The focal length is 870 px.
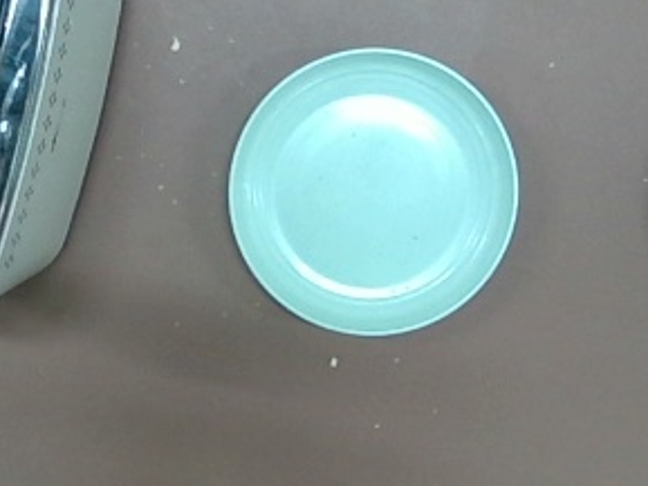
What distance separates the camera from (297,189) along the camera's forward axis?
0.612 meters

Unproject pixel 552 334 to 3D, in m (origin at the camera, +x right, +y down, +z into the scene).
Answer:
(0.166, 0.067, 0.644)

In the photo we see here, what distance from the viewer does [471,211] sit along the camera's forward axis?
2.018ft

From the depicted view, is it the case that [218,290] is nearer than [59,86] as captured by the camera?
No

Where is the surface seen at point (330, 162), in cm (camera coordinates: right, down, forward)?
(0.4, -5.7, 61.1)

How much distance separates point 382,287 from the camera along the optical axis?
62.4 cm

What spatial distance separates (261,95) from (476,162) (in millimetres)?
158

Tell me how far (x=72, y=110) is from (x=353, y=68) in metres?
0.191

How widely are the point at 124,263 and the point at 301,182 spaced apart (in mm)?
140

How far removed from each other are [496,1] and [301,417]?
0.330m

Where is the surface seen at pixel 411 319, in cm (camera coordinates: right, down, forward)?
(6.1, 5.3, 61.6)

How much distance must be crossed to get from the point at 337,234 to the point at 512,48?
179 mm

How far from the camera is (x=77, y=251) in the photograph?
0.619 metres

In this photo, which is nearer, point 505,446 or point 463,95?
point 463,95

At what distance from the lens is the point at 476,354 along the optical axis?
64.3cm

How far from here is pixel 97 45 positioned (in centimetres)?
53.6

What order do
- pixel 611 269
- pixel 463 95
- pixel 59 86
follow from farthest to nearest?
pixel 611 269
pixel 463 95
pixel 59 86

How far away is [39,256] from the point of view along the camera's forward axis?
1.797ft

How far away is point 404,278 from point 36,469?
30.7 cm

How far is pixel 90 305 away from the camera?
2.049 ft

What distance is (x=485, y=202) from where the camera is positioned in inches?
24.10

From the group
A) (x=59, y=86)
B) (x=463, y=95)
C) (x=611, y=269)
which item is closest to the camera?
(x=59, y=86)

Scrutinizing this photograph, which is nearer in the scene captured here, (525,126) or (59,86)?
(59,86)
